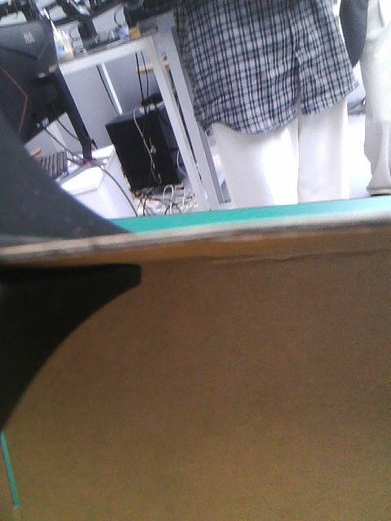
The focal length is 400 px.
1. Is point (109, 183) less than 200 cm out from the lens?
yes
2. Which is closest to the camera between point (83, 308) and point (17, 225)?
point (17, 225)
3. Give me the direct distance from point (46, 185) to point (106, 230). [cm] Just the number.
2.4
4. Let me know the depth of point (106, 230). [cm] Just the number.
9.5
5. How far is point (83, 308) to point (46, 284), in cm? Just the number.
1.4
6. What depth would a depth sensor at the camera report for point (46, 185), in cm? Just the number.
7.2
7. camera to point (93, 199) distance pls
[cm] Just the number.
150.1
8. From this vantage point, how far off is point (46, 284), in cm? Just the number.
7.2
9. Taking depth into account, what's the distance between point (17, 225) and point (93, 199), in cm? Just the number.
151.4
